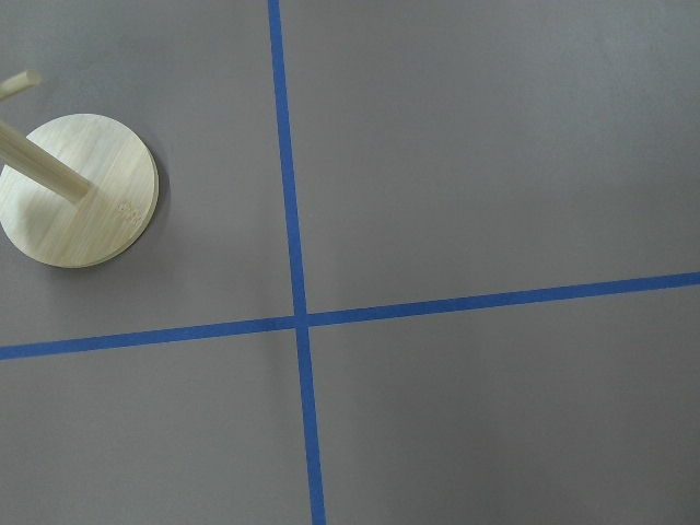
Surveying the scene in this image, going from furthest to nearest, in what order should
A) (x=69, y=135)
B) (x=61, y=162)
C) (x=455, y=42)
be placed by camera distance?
(x=455, y=42)
(x=69, y=135)
(x=61, y=162)

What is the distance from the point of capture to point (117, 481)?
0.38m

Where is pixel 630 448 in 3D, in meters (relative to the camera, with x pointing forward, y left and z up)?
(0.380, -0.210, -0.137)

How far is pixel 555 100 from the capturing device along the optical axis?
0.42m

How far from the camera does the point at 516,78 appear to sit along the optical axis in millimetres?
428

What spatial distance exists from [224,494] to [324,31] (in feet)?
1.25

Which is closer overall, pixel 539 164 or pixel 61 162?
pixel 61 162

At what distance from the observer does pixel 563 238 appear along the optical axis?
406mm

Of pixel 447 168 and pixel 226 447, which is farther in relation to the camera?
pixel 447 168

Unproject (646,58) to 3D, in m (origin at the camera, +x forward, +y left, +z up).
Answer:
(0.430, -0.252, 0.176)

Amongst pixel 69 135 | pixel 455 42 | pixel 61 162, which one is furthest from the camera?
pixel 455 42

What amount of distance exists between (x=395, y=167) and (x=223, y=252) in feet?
0.51

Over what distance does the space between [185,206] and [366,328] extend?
177 mm

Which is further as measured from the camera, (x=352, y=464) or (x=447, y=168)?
(x=447, y=168)

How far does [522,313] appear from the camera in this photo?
39.6 centimetres

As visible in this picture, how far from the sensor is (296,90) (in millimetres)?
428

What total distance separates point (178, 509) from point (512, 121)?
0.40 m

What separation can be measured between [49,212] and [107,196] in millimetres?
46

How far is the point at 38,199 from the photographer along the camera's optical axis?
1.303ft

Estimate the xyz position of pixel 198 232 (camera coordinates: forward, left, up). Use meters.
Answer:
(0.409, 0.122, 0.027)

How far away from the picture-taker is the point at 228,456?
1.249ft

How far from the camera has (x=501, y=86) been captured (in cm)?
42.7

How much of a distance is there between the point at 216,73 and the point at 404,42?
0.532 feet
